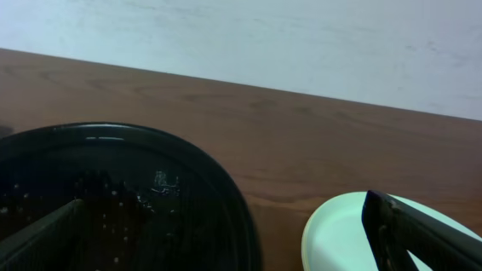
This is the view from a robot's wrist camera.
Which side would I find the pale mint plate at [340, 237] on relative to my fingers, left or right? right
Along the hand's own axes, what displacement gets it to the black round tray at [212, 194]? It's 0.8 cm left, 14.2 cm down and 17.9 cm forward in the gripper's frame.
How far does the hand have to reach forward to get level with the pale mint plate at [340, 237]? Roughly 13.8 cm ahead of the tips.
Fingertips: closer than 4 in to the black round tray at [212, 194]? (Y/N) N
